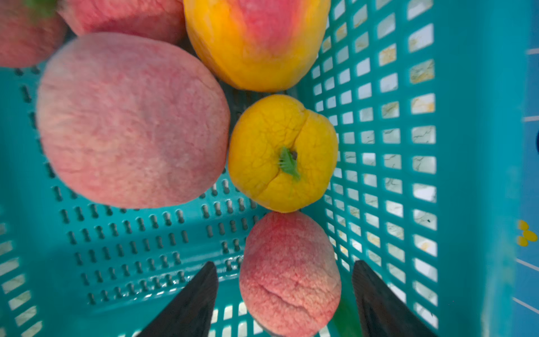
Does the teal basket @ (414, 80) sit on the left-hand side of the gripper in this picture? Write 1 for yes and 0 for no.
0
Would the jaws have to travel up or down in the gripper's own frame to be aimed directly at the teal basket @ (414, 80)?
In the gripper's frame, pointing straight at the teal basket @ (414, 80) requires the gripper to move up.
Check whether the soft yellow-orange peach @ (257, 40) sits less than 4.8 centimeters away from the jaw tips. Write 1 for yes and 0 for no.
0
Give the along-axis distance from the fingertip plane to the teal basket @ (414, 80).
2.0 centimeters ahead.
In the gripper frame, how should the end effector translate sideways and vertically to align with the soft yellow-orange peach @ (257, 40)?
Go 1.0 centimeters to the left and 9.6 centimeters up.
